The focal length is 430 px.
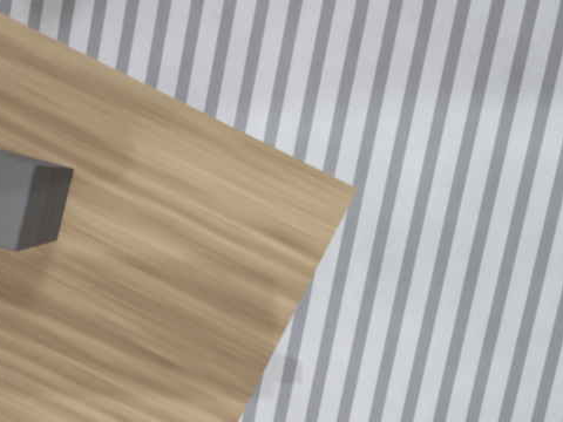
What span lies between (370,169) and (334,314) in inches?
1.82

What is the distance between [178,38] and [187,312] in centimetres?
8.5

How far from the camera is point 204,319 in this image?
5.29 inches

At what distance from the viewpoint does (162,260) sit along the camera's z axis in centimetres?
13.3

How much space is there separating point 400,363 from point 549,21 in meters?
0.112

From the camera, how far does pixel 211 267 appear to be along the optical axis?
0.134 m

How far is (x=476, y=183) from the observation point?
13.6 cm

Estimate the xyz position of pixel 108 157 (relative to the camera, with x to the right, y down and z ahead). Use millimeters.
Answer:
(-54, -17, 130)

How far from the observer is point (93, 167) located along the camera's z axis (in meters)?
0.130

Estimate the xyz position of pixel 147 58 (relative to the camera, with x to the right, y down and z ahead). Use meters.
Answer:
(-0.041, -0.047, 0.130)

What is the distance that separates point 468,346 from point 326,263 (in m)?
0.051

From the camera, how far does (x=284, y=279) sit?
13.5 cm

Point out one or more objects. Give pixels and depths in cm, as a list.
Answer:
- block [1, 197]: 10.7 cm

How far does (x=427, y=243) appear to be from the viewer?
0.448 feet

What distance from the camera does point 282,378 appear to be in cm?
13.7
